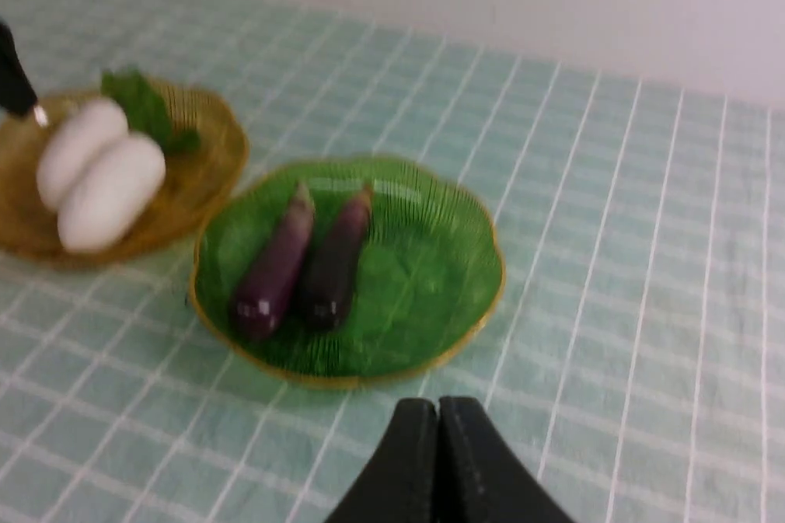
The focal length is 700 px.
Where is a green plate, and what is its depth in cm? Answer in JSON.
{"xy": [429, 280], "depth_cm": 60.3}
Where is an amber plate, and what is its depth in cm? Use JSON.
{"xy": [8, 220], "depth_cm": 62.1}
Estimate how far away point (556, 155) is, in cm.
73.4
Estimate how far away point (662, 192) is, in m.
0.697
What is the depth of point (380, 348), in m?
0.550
